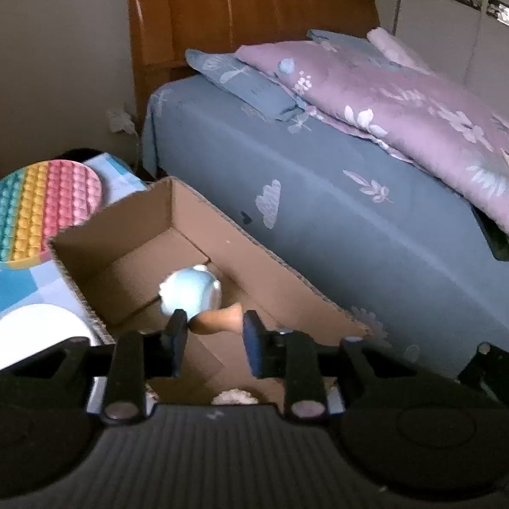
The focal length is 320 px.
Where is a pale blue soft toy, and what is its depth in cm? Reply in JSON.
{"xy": [191, 289], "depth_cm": 24.1}
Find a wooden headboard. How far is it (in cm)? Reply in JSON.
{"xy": [205, 3], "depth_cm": 87.2}
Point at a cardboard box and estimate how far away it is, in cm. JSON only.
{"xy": [115, 260], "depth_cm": 30.6}
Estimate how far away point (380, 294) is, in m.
0.585
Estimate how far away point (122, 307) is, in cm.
27.2
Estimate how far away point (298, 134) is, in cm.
73.8
